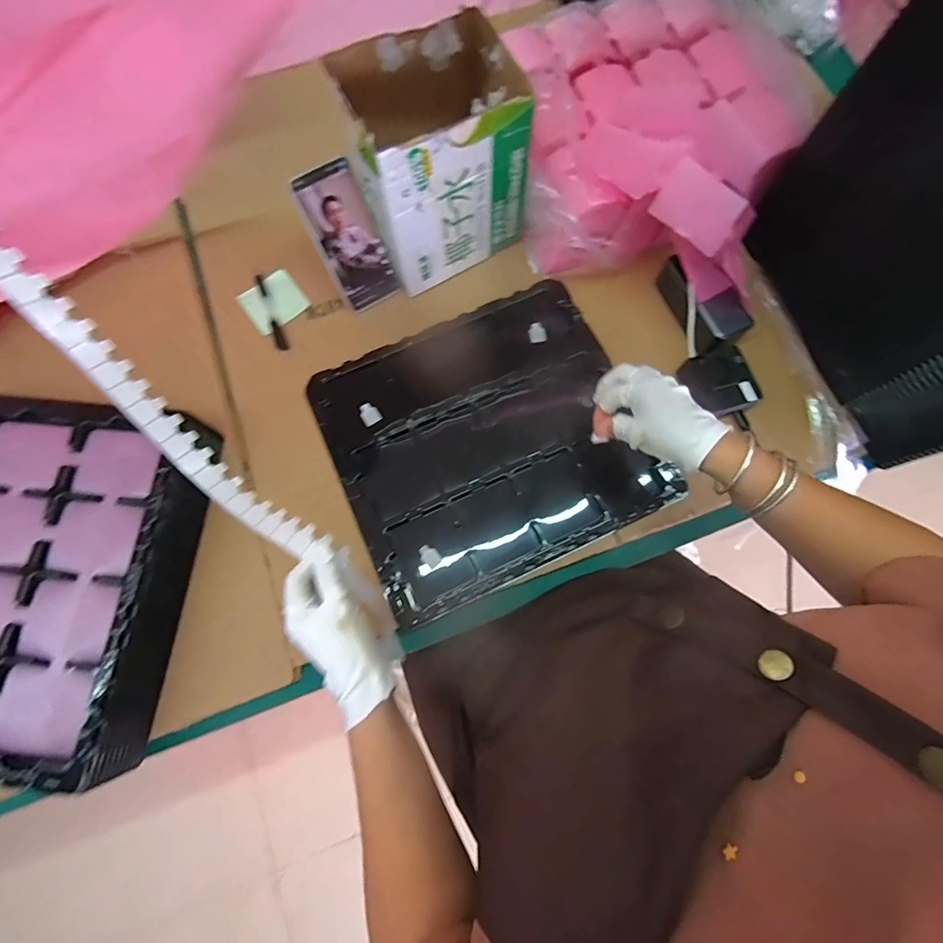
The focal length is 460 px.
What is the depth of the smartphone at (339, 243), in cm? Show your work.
Opposite edges: (318, 167), (376, 303)
True size across the line of sight ~ 18.5 cm
Apparent size = sqrt((376 - 318)**2 + (303 - 167)**2) = 148 px
Distance from the camera = focal length * true size / apparent size = 460 * 18.5 / 148 = 57.5 cm
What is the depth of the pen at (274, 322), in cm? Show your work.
Opposite edges: (257, 274), (284, 351)
True size across the line of sight ~ 11.2 cm
Apparent size = sqrt((284 - 257)**2 + (351 - 274)**2) = 82 px
Distance from the camera = focal length * true size / apparent size = 460 * 11.2 / 82 = 62.8 cm
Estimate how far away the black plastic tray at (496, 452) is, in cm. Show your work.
Opposite edges: (339, 482), (607, 356)
True size across the line of sight ~ 37.0 cm
Apparent size = sqrt((607 - 339)**2 + (482 - 356)**2) = 296 px
Distance from the camera = focal length * true size / apparent size = 460 * 37.0 / 296 = 57.5 cm
